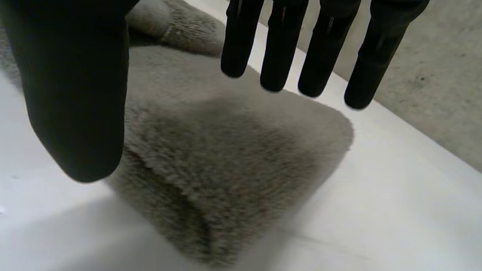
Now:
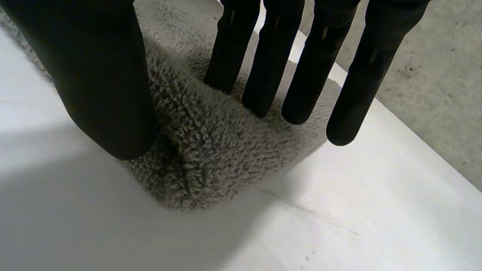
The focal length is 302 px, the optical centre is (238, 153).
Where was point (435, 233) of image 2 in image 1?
[455, 249]
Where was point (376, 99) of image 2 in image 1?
[390, 111]
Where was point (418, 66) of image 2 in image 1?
[430, 75]
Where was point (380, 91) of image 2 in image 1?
[394, 103]
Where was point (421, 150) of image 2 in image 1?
[442, 160]
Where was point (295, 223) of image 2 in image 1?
[300, 253]
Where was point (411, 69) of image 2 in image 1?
[422, 78]
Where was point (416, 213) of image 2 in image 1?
[434, 229]
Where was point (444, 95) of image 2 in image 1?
[460, 100]
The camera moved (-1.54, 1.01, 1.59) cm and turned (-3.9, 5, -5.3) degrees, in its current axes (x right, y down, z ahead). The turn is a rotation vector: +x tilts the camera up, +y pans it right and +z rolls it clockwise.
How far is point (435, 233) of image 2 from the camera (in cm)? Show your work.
In image 1: (455, 249)
Lens distortion: small
Without the rotation = (455, 249) rotated by (3.9, -5, 5.3) degrees = (406, 239)
Shift in x = 406 - 435 = -29 px
Pixels from centre = 406 - 238 = 168 px
Depth = (focal length · move right - pixels from centre · move ahead) / shift = (302 · (-1.54) - 168 · 1.59) / (-29) = (-465.08 - 267.12) / (-29) = -732.2 / (-29) = 25.2 cm
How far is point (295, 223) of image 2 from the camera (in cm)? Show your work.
In image 1: (300, 253)
Lens distortion: small
Without the rotation = (300, 253) rotated by (3.9, -5, 5.3) degrees = (264, 233)
Shift in x = 264 - 295 = -31 px
Pixels from centre = 264 - 238 = 26 px
Depth = (focal length · move right - pixels from centre · move ahead) / shift = (302 · (-1.54) - 26 · 1.59) / (-31) = (-465.08 - 41.34) / (-31) = -506.42 / (-31) = 16.3 cm
